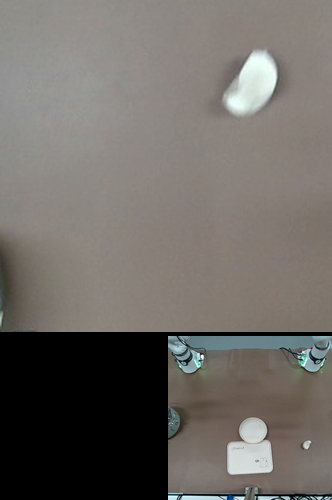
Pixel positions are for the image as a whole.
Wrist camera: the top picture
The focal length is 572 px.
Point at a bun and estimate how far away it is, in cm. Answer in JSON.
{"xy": [250, 84], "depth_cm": 57.9}
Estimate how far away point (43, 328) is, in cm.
61.9
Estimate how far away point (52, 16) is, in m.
0.592
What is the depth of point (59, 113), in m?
0.600
